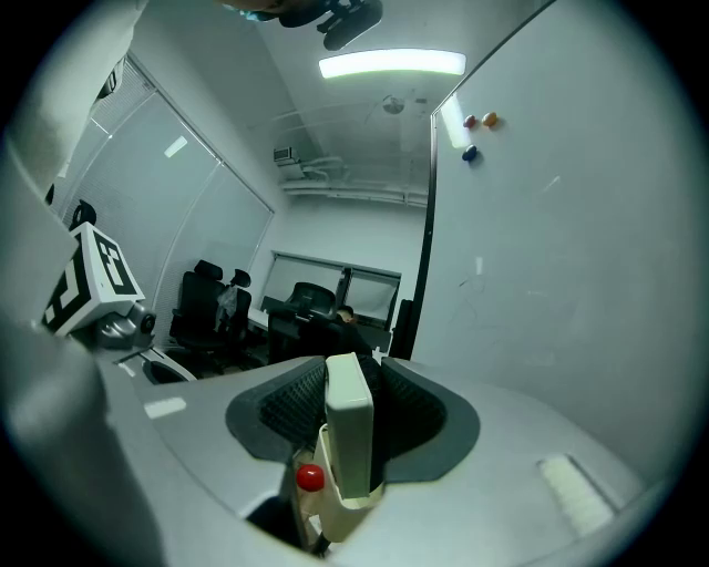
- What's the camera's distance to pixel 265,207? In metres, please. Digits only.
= 2.27
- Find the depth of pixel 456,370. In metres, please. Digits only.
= 0.14
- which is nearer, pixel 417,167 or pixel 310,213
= pixel 417,167
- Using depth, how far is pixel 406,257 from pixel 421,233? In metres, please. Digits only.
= 0.43
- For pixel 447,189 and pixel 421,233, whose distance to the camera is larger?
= pixel 421,233
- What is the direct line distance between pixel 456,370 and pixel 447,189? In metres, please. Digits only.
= 0.27
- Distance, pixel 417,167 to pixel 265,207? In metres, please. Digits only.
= 2.32
